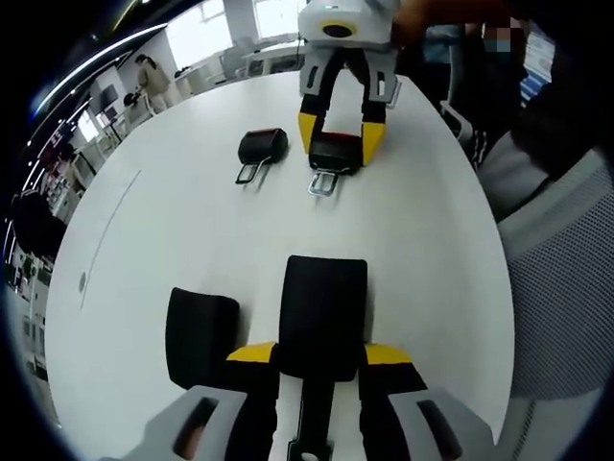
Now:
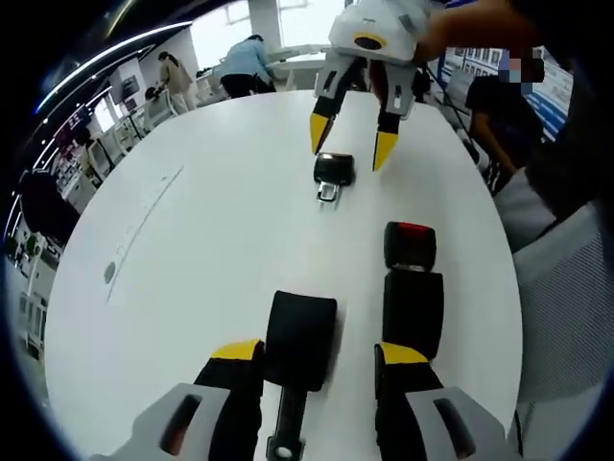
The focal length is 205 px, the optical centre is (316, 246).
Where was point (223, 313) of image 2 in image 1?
[148, 311]
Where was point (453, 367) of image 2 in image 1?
hidden
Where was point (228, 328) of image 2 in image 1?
[151, 326]
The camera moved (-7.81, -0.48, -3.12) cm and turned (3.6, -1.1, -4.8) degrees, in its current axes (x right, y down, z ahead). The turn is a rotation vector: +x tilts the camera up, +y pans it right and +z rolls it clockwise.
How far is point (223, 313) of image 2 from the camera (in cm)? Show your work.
Same point in image 1: (148, 311)
Lens distortion: too large to triangulate
Depth by eye ~ 17.3 cm
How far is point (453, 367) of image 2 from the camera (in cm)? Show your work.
Same point in image 1: hidden, so can't triangulate
Depth by eye ~ 13.4 cm
